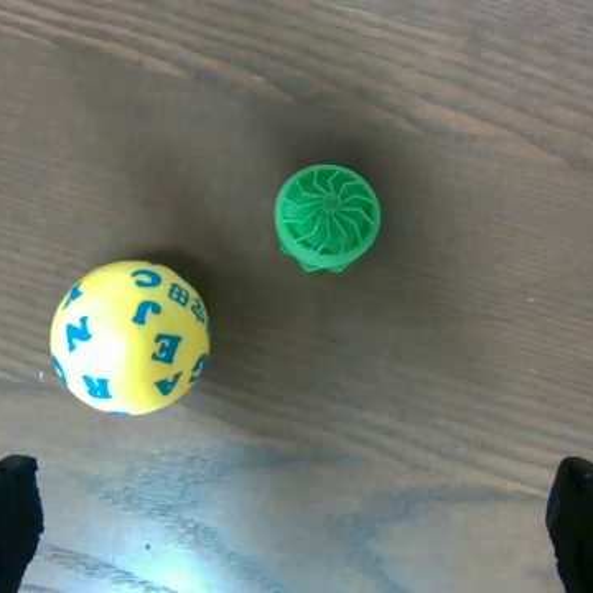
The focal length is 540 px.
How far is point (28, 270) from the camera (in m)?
0.269
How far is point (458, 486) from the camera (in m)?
0.263
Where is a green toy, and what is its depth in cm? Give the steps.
Position in the image: (328, 216)
Edges: (275, 218), (379, 218)
Size in the image = 379 - 275 = 104 px
Physical size ≈ 5.0 cm
Depth = focal length · physical size / size in the image = 540 · 5.0 / 104 = 26.0 cm
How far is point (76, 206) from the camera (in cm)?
27.8
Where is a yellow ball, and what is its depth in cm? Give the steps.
Position in the image: (130, 322)
Edges: (51, 338), (208, 338)
Size in the image = 208 - 51 = 157 px
Physical size ≈ 6.1 cm
Depth = focal length · physical size / size in the image = 540 · 6.1 / 157 = 21.0 cm
